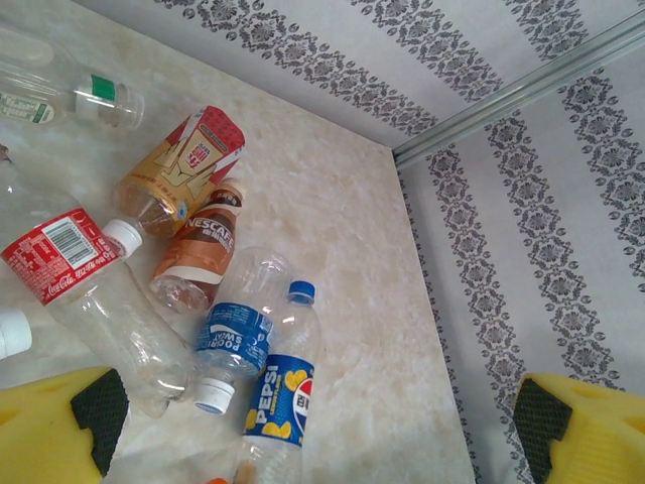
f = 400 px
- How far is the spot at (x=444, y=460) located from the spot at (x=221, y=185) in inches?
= 21.1
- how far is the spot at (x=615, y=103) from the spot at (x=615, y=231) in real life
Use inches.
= 8.2
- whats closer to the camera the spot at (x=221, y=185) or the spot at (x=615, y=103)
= spot at (x=221, y=185)
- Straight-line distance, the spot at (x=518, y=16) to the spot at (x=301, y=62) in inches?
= 12.6
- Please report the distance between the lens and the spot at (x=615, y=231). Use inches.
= 24.5
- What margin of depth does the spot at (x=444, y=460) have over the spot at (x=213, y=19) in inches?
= 5.5
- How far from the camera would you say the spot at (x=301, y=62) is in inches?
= 22.6
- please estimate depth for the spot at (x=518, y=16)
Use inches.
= 22.3
